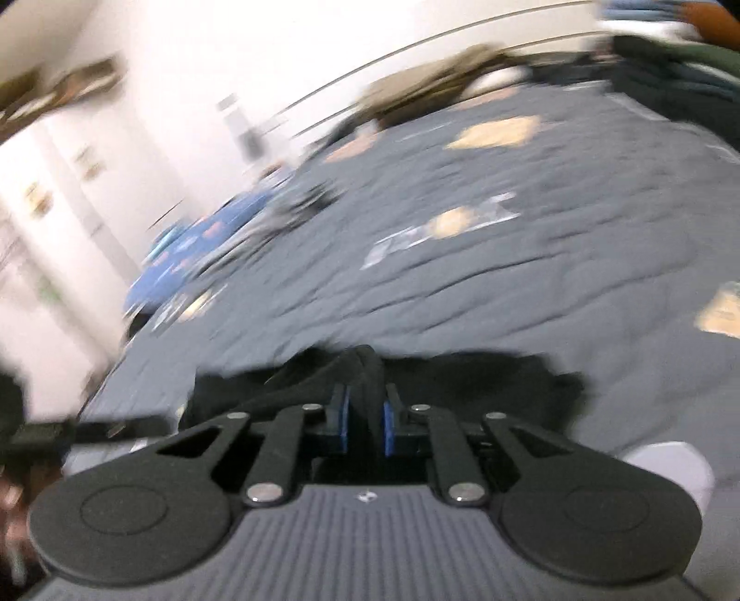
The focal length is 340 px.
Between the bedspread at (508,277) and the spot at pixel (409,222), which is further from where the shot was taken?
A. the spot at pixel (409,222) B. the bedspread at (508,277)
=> A
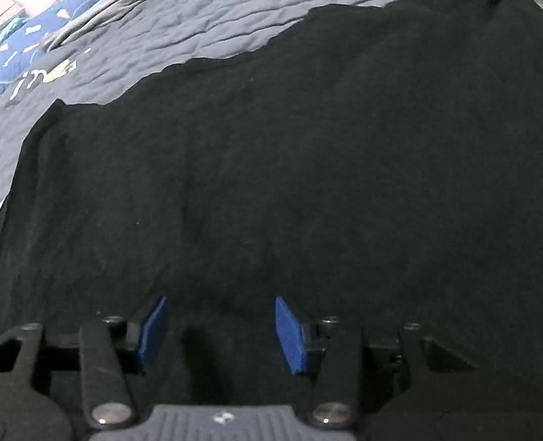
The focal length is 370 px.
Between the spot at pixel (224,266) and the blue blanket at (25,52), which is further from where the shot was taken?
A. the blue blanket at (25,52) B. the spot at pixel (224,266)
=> A
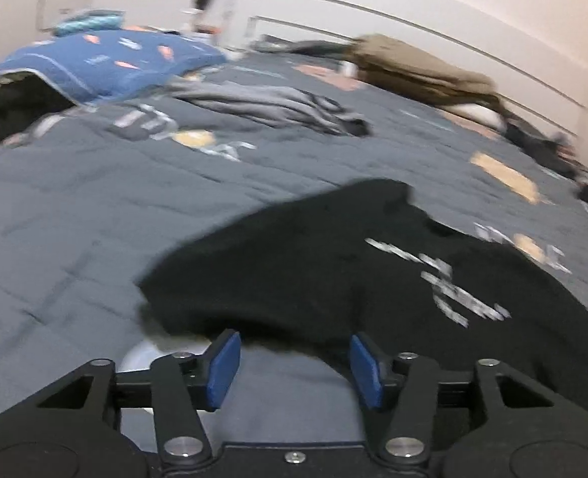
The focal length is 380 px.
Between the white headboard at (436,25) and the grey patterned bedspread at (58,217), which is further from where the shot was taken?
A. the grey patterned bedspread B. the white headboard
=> B
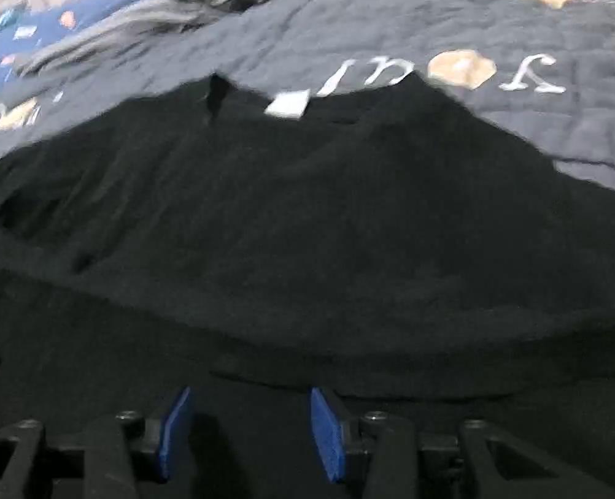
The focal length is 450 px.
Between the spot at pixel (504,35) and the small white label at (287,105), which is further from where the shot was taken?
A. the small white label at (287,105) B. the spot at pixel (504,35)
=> B
